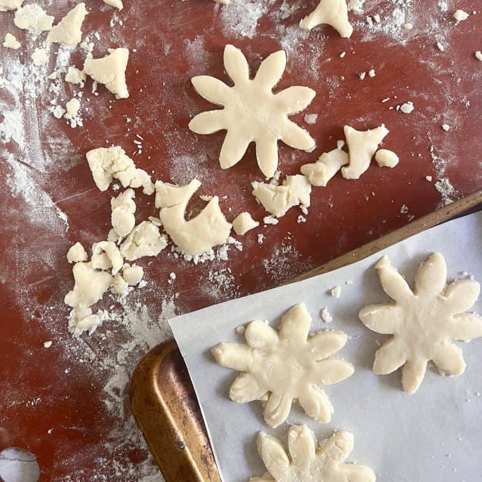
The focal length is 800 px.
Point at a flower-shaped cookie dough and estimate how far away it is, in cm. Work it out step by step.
Position in the image: (285, 366)
Edges: (216, 361), (353, 369)
Size in the image = √((353 - 216)² + (369 - 361)²) = 137 px
Physical size ≈ 8.2 cm
Depth = focal length × physical size / size in the image = 800 × 8.2 / 137 = 47.9 cm
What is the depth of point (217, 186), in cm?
51.5
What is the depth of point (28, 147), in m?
0.523
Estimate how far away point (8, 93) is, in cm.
52.5
